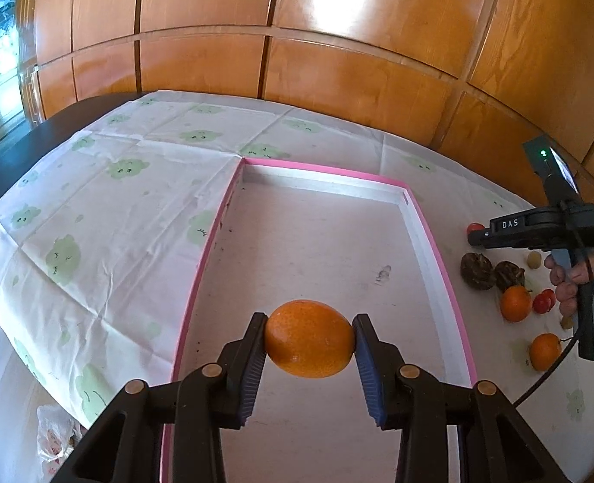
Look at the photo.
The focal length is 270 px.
**Question:** What depth would a depth sensor at the camera report for the pink-rimmed white tray at (325, 172)? Answer in a sentence.
**Answer:** The pink-rimmed white tray at (325, 172) is at a depth of 10.8 inches.

**Question:** Estimate how far from the lens the spot at (324, 311) is. Answer in a sentence.
**Answer:** The camera's distance to the spot at (324, 311) comes out to 4.0 inches.

**Question:** Please report the distance between the lens and the white cloth at (109, 217). Answer in a sentence.
**Answer:** Looking through the camera, the white cloth at (109, 217) is about 8.9 inches away.

**Question:** Which one is deeper in the image, the spot at (256, 133) or the spot at (297, 458)? Answer in a sentence.
**Answer:** Given the spot at (297, 458) and the spot at (256, 133), the farther one from the lens is the spot at (256, 133).

**Question:** The spot at (402, 346) is how far from the camera? Answer in a sentence.
**Answer:** Measured from the camera, the spot at (402, 346) is 6.9 inches away.

**Question:** Which one is less deep in the scene, the spot at (296, 411) or the spot at (124, 85)? Answer in a sentence.
**Answer:** Between the spot at (296, 411) and the spot at (124, 85), the lens is nearest to the spot at (296, 411).

**Question:** Estimate the camera's range to the spot at (305, 476). Answer in a sentence.
**Answer:** The spot at (305, 476) appears at a camera distance of 4.3 inches.

